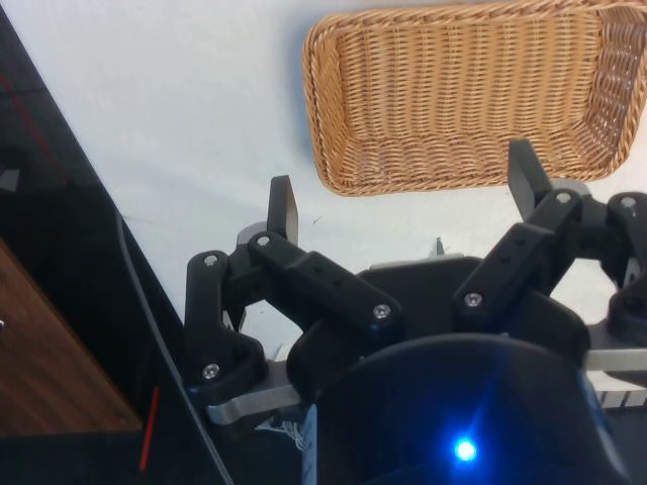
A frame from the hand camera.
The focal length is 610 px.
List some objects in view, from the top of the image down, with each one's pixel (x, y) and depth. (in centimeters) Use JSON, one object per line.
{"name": "brown wicker basket", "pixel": [409, 99], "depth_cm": 60.1}
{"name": "brown wooden cabinet", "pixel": [50, 383], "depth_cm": 110.5}

